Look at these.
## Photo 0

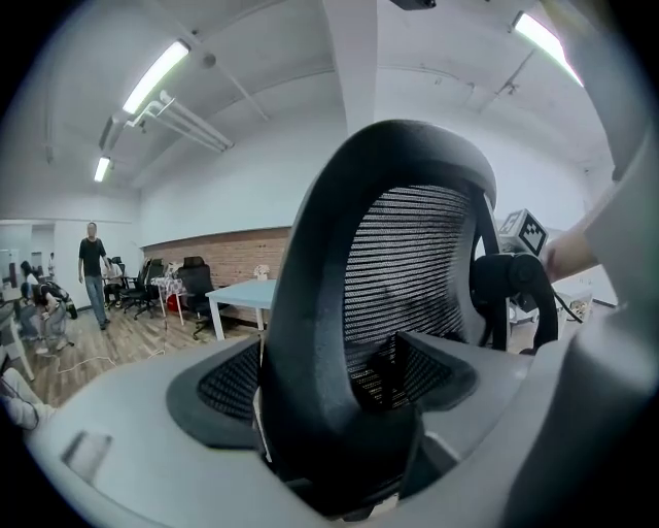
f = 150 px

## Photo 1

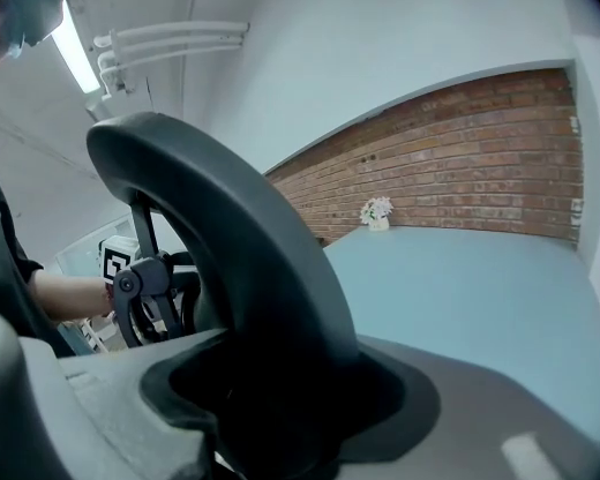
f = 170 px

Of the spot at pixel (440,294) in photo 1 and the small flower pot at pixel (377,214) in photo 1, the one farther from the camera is the small flower pot at pixel (377,214) in photo 1.
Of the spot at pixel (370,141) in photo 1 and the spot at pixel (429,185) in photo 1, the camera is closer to the spot at pixel (429,185) in photo 1.
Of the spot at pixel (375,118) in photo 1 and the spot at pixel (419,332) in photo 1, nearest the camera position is the spot at pixel (419,332) in photo 1.
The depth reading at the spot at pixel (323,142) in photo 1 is one hundred twenty-five centimetres.
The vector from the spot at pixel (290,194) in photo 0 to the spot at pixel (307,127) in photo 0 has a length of ninety-six centimetres.
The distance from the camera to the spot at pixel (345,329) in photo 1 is eight centimetres.
